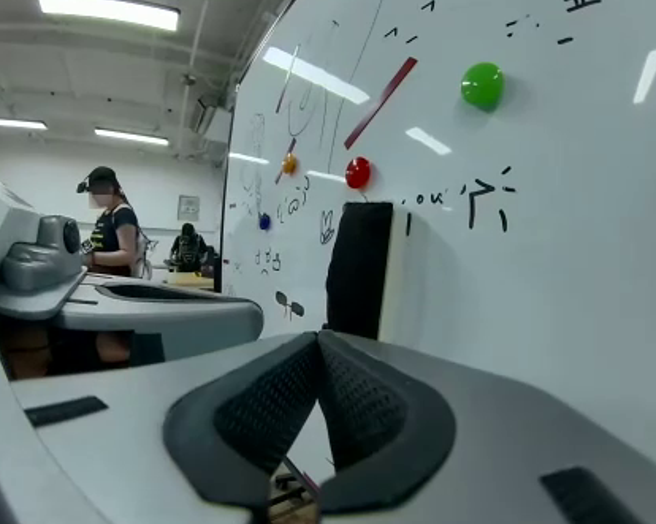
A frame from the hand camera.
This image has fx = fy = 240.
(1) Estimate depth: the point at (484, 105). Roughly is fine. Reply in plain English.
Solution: Along the camera's viewing axis, the point at (484, 105) is 11 cm out.
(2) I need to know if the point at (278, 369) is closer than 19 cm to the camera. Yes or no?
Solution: Yes.
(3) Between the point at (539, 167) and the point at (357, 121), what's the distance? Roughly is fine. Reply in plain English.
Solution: The direct distance between the point at (539, 167) and the point at (357, 121) works out to 17 cm.
